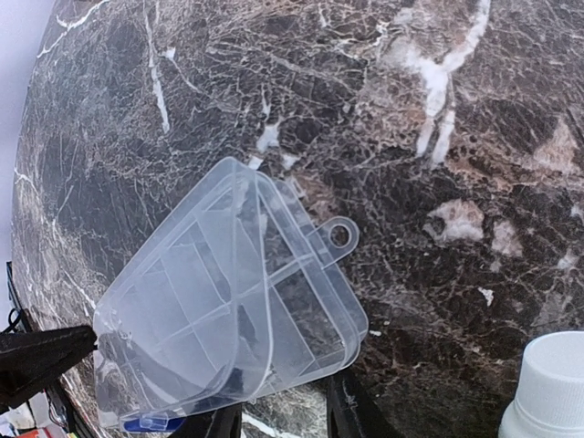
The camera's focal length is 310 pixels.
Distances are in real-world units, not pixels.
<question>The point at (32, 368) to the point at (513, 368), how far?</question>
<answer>around 19.5 centimeters</answer>
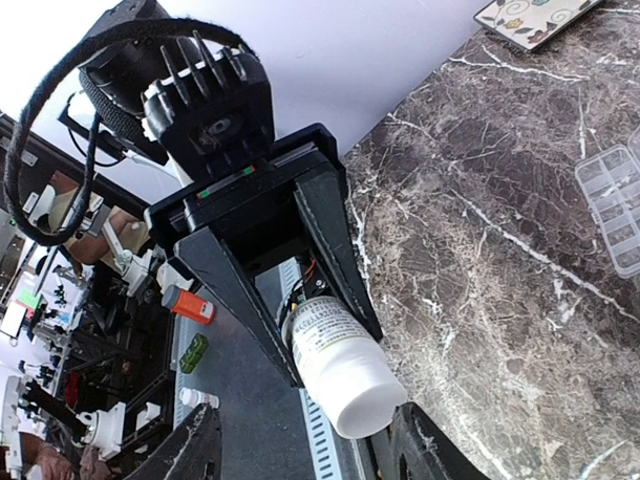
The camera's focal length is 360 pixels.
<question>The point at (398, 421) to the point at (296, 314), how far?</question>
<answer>around 7.1 centimeters</answer>
